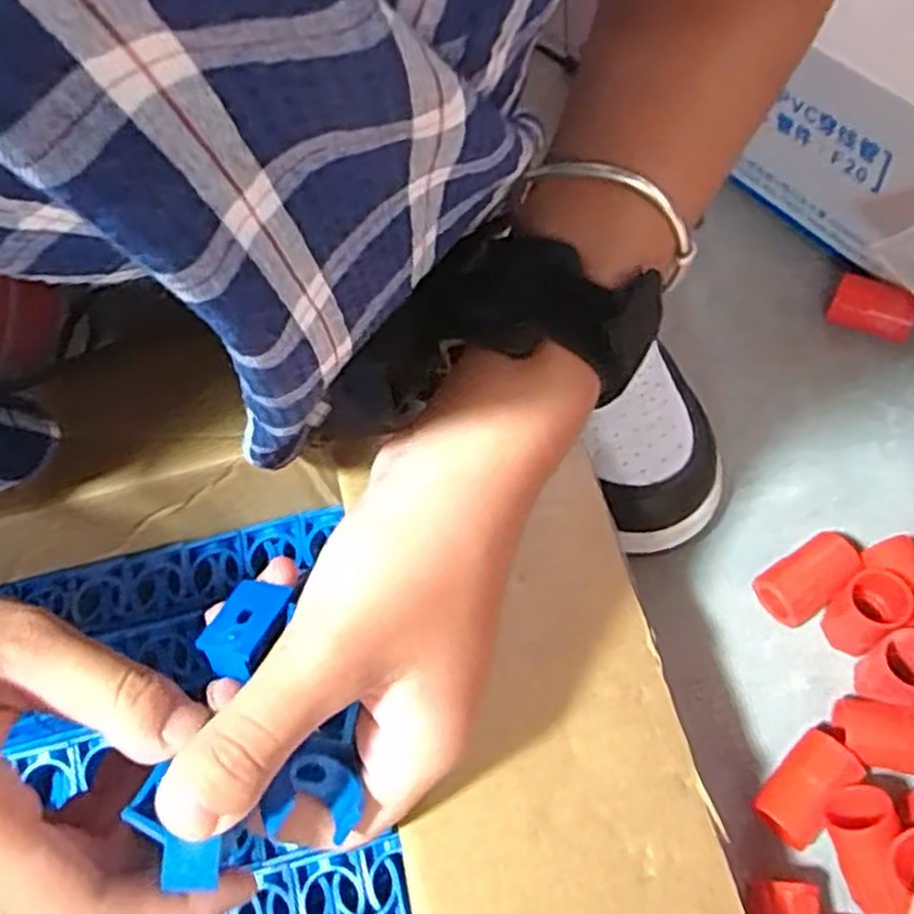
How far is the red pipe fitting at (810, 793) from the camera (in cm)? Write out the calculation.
Opposite edges: (843, 743), (774, 832)
True span ~ 4.2 cm
Span in the image = sqrt((843 - 774)**2 + (832 - 743)**2) = 113 px
Focal length ~ 830 px
Depth = focal length * true span / span in the image = 830 * 4.2 / 113 = 30.8 cm
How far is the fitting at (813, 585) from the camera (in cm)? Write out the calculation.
Opposite edges: (765, 611), (855, 544)
True span ~ 4.7 cm
Span in the image = sqrt((855 - 765)**2 + (611 - 544)**2) = 112 px
Depth = focal length * true span / span in the image = 830 * 4.7 / 112 = 34.8 cm
